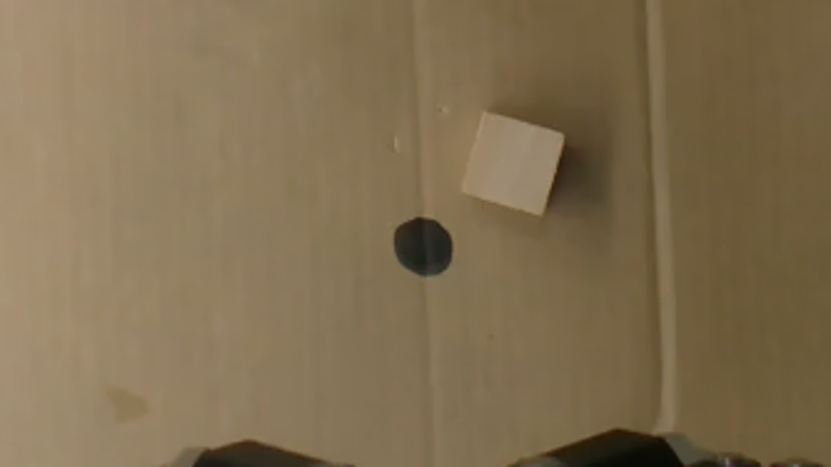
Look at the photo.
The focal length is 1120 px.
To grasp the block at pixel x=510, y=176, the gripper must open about 3 centimeters.
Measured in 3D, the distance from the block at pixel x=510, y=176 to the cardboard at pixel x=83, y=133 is 16 centimeters.
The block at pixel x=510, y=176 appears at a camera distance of 39 centimeters.
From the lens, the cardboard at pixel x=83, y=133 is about 41 centimeters away.
